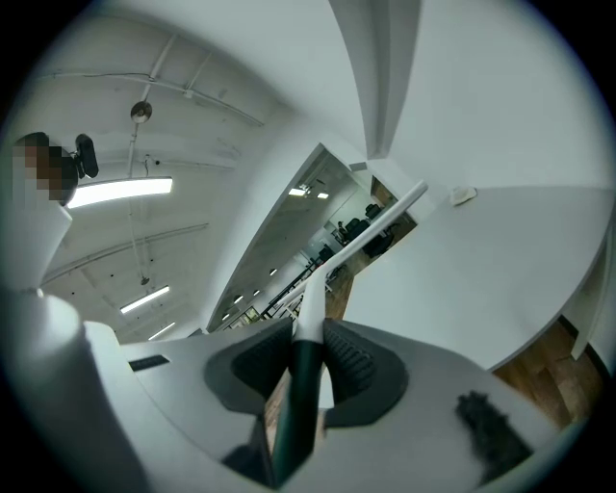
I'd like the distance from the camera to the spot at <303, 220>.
537.5 centimetres.
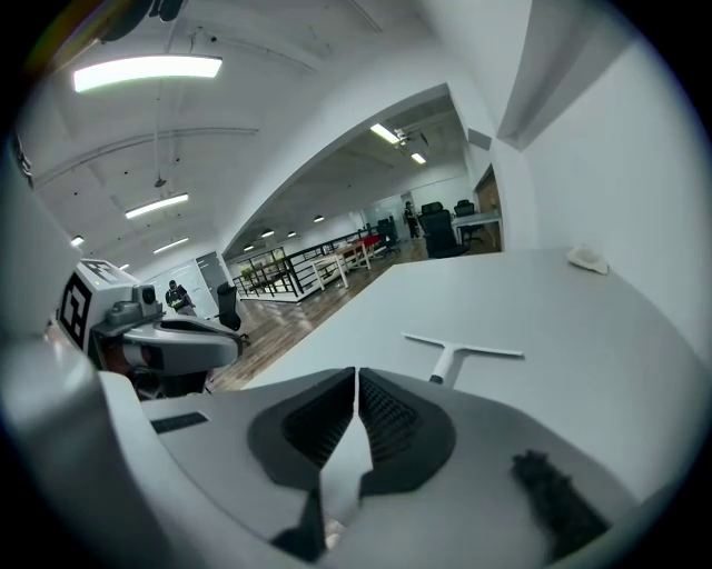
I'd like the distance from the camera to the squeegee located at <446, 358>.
24.9 centimetres.
